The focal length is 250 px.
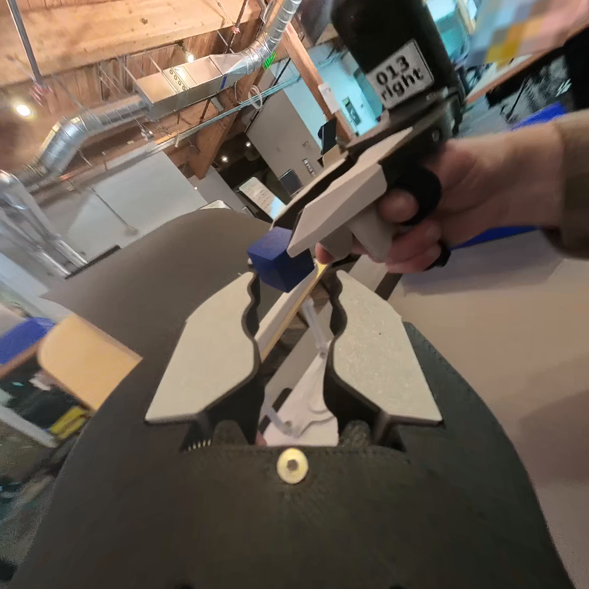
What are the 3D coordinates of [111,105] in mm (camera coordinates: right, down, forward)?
(-1893, -1960, 2557)

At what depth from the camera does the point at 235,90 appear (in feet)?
15.235

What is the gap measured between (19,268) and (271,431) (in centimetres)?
396.2

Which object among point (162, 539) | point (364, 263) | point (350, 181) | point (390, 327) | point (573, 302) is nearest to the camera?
point (162, 539)

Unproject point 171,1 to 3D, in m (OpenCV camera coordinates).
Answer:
(-1.365, -3.258, 2.752)

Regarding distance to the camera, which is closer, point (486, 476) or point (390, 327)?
point (486, 476)

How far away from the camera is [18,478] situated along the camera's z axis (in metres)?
2.967

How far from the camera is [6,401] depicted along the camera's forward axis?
2744 mm

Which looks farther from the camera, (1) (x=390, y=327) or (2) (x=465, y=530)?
(1) (x=390, y=327)

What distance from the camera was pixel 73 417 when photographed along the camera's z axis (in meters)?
2.697

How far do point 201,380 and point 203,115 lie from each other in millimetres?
5729

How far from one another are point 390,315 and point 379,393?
3.7 centimetres

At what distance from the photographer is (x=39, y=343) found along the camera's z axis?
3.498 ft

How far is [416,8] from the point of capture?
0.144 meters

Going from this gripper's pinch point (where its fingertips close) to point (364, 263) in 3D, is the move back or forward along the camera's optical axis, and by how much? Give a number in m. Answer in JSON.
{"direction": "forward", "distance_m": 0.527}

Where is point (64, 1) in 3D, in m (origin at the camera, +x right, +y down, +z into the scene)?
(-2.040, -2.600, 2.190)

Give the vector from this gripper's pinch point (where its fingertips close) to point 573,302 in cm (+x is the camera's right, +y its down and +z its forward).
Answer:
(29.1, 1.9, 11.6)

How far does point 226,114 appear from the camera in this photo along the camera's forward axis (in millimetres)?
4615

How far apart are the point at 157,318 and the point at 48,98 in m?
4.270

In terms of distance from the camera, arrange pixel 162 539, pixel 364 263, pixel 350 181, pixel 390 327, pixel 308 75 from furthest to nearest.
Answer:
pixel 308 75 → pixel 364 263 → pixel 350 181 → pixel 390 327 → pixel 162 539

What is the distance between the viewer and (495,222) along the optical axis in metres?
0.190

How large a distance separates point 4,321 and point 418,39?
1.613m

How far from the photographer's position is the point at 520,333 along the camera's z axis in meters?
0.269

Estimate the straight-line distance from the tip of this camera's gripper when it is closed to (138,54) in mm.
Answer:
4499

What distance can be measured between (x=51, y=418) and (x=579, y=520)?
4272 mm

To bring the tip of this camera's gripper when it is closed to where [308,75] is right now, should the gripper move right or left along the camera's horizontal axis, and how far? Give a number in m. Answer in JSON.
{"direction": "right", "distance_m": 0.219}

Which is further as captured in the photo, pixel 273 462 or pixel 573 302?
pixel 573 302
